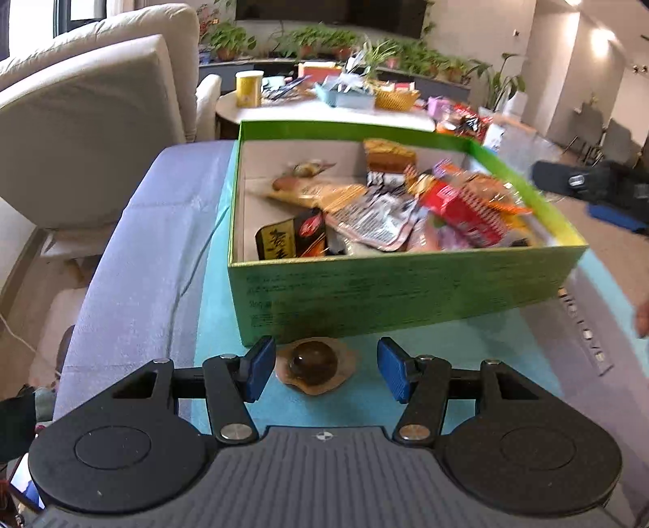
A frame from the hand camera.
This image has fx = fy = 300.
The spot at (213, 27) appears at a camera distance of 1584 mm.
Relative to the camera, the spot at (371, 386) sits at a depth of 164 mm.
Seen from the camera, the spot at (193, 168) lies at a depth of 322 mm.
